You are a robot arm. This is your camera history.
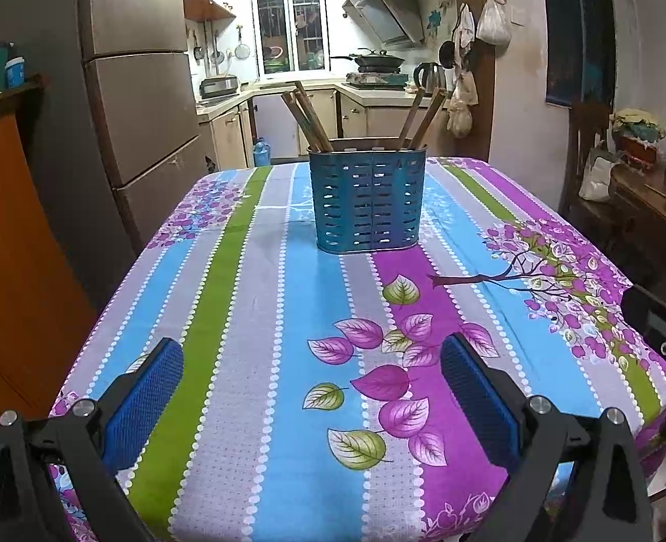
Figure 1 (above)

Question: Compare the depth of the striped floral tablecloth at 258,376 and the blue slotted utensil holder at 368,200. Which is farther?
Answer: blue slotted utensil holder

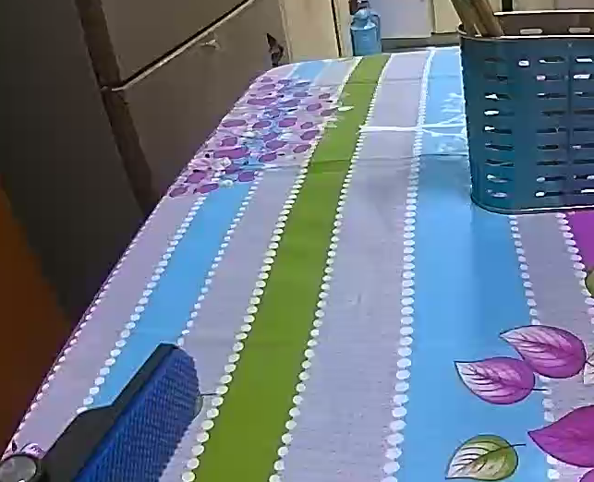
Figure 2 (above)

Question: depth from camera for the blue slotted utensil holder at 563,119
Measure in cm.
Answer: 36.4

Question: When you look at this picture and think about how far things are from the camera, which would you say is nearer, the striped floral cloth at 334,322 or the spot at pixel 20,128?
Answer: striped floral cloth at 334,322

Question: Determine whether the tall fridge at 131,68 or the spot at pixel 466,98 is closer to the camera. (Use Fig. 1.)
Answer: tall fridge at 131,68

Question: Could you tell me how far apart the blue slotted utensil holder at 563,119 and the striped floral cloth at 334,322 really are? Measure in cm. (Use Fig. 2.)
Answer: 21.4

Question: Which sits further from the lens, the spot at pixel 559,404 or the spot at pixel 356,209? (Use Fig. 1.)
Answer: spot at pixel 356,209

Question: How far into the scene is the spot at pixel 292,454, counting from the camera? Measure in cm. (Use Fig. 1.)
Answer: 21.5

